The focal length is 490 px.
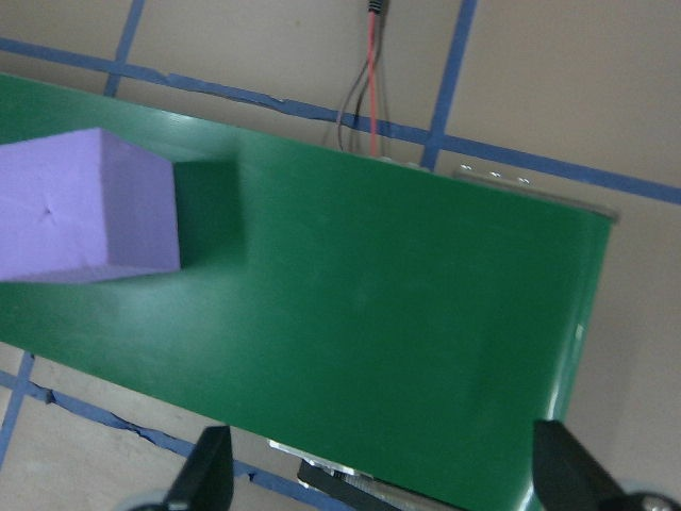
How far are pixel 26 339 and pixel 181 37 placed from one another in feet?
0.749

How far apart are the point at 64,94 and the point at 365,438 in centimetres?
25.5

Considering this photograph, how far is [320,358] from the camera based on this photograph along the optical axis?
0.246 m

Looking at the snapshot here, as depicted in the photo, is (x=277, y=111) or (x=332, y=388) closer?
(x=332, y=388)

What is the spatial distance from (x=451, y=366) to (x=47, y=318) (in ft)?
0.714

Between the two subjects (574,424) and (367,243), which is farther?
(574,424)

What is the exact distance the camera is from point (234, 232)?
26.0 cm

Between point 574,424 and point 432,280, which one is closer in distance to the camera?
point 432,280

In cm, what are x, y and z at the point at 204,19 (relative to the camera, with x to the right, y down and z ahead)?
(-10.1, -17.0, 35.5)

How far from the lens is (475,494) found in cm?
22.8

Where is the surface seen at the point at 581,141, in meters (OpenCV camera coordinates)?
(0.146, -0.070, 0.304)

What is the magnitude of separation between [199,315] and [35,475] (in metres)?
0.208

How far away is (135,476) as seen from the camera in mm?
333

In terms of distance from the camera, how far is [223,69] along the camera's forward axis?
348 mm

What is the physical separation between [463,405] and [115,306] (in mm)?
188

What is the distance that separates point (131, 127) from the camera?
0.907 feet

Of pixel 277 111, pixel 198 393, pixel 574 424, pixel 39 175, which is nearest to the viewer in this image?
pixel 39 175

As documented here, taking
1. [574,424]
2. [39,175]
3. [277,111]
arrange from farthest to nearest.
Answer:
[277,111] → [574,424] → [39,175]

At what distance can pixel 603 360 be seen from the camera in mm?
290

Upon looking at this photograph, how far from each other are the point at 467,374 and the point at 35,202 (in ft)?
0.690

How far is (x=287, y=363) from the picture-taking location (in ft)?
0.813

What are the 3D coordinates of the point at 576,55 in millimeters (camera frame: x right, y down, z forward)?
(146, -125, 309)

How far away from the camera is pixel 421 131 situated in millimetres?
321
